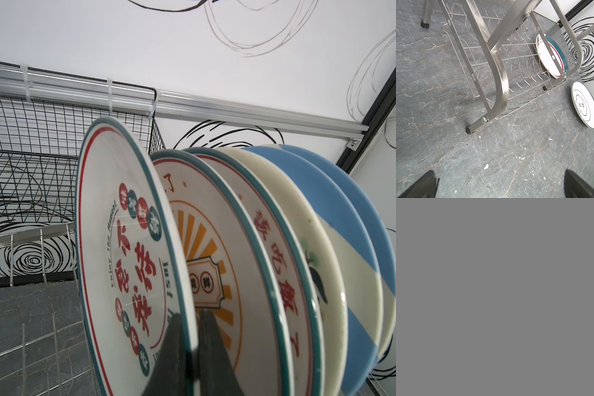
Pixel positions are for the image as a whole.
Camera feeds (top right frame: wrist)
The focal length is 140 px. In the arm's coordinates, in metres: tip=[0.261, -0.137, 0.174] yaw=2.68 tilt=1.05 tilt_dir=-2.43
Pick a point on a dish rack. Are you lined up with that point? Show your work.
Dish rack: pixel (500, 79)
Where the gripper would land if lowered straight down: (439, 175)
Gap right in the image ~ 0.017 m
Gap up in the image ~ 0.092 m
Image right, in the arm's axes = (cos(yaw), sin(yaw)) = (cos(2.68), sin(2.68)) = (-0.895, 0.445)
Image up, in the arm's axes = (-sin(yaw), cos(yaw)) = (-0.445, -0.895)
Move = gap right * image right + gap up * image up = 0.017 * (-0.895, 0.445) + 0.092 * (-0.445, -0.895) = (-0.056, -0.075) m
Target = tip + move = (0.261, -0.137) + (-0.056, -0.075) = (0.205, -0.212) m
Length of the move = sqrt((-0.056)**2 + (-0.075)**2) = 0.094 m
Lined up (within 0.02 m)? 0.094 >= 0.02, so no
